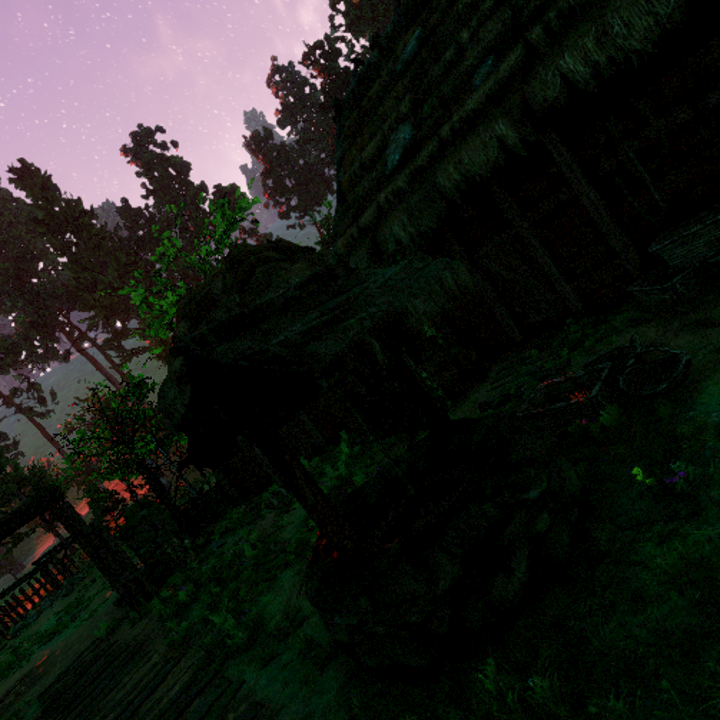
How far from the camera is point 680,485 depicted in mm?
3242

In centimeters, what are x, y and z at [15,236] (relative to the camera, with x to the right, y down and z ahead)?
(-3846, -1368, 5072)

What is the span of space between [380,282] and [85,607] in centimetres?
1750

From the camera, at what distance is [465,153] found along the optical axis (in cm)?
782

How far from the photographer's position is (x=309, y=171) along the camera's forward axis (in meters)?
57.1

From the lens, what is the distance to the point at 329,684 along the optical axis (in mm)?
3914

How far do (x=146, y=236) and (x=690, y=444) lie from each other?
59.7 m

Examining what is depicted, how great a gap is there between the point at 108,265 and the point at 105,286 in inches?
280

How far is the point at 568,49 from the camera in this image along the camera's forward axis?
6278 millimetres

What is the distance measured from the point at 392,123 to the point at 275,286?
4.66m

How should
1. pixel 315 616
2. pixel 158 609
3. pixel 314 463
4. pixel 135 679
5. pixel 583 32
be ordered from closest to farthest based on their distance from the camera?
pixel 315 616
pixel 583 32
pixel 135 679
pixel 158 609
pixel 314 463

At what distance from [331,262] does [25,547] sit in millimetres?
71225

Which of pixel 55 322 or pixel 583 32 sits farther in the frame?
pixel 55 322

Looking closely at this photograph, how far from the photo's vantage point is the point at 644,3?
551 centimetres

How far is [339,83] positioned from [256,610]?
50498 mm

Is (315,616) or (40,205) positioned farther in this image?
(40,205)

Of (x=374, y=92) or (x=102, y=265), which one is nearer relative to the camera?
(x=374, y=92)

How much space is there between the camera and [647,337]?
599 cm

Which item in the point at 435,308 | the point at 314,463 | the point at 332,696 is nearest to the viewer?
the point at 435,308

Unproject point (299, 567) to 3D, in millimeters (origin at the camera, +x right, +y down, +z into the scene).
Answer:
(-881, 3009, 6554)

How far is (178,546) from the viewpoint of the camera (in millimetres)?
10775

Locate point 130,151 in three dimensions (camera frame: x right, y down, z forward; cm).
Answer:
(-2784, -2529, 5569)

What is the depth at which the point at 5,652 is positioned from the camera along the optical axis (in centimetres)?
1675
